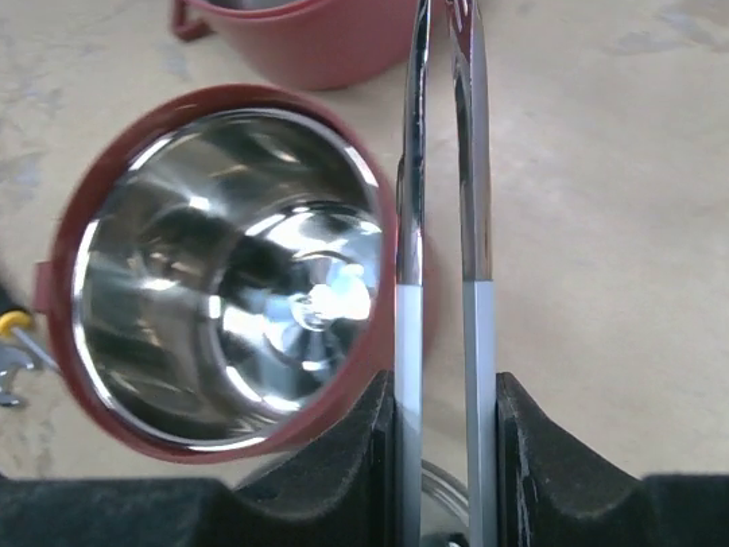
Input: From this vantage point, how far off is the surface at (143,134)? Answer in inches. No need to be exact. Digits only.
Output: 10
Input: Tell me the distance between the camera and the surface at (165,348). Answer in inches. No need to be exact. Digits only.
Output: 11
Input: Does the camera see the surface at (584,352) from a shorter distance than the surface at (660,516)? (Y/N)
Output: N
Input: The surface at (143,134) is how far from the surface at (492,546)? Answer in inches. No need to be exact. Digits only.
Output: 9
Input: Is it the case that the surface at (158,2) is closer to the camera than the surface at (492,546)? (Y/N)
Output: N
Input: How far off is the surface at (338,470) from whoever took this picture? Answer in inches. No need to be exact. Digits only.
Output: 3
